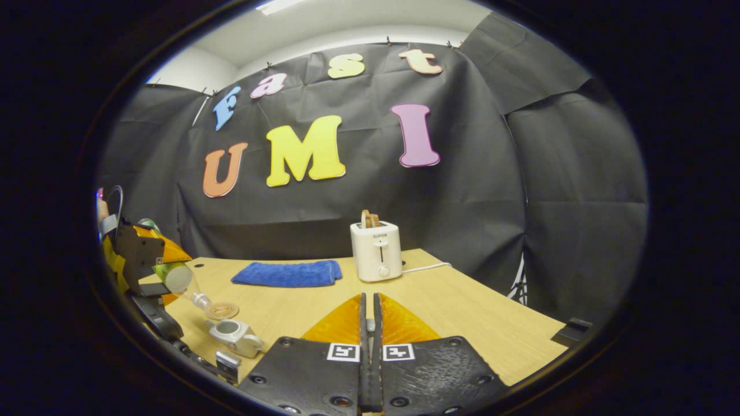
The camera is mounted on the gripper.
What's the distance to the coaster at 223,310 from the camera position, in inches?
Roughly 12.5 inches.
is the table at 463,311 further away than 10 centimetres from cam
Yes.
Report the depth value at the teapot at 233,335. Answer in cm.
Roughly 16.7 centimetres.
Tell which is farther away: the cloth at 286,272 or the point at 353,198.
The point at 353,198.
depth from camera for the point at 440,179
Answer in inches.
Roughly 27.2 inches.
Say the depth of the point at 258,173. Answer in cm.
Roughly 73.2 centimetres.
